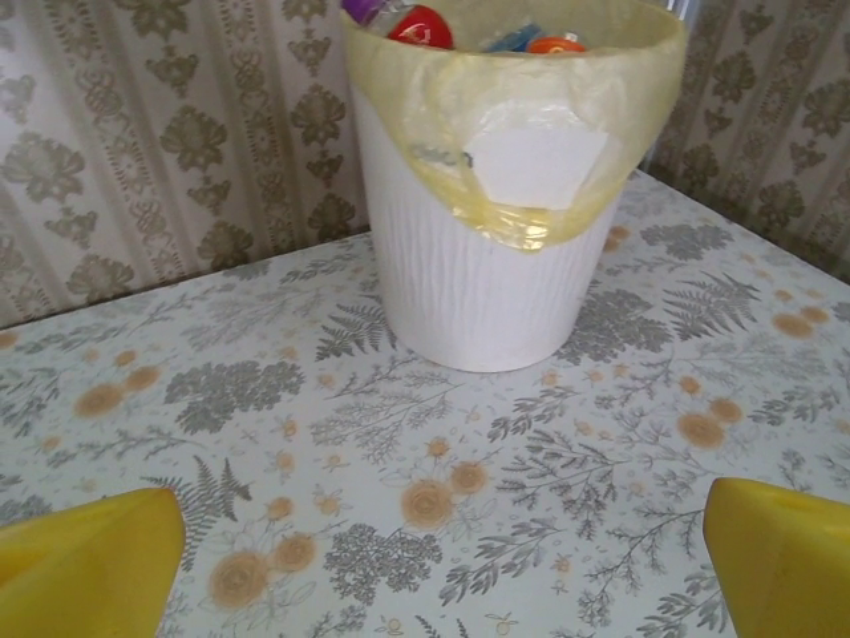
| sideways and up-down fingertip shift to the bottle seen at (400, 20) (centimeters; count right and down as positive) | (-2.2, -10.2) |
| left or right from the gripper to the bin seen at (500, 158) | right |
| end effector to the bottle seen at (400, 20) axial (centimeters) | 32.4 |
| depth at the bin (centimeters) | 33.9 |
| wrist-cam vertical offset from the gripper axis to the bin (centimeters; positive means down) | -1.9 |
